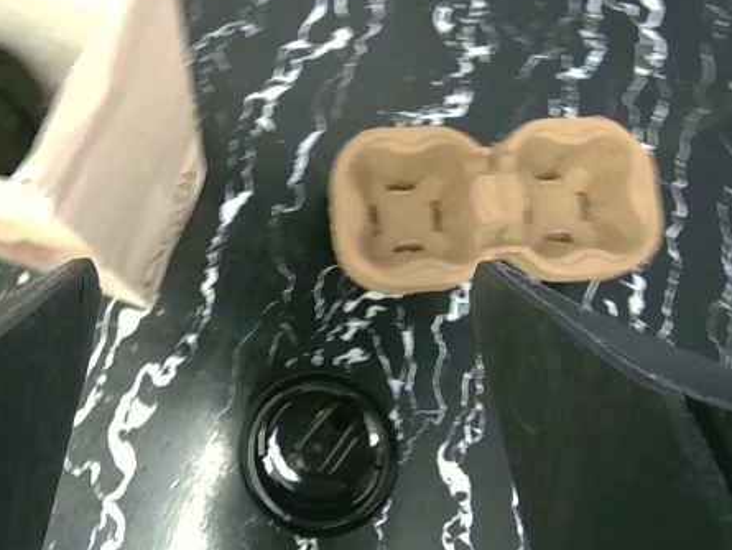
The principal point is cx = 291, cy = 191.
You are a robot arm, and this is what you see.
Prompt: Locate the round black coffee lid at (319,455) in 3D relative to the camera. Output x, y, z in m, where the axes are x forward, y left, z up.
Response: [0.370, -0.017, -0.152]

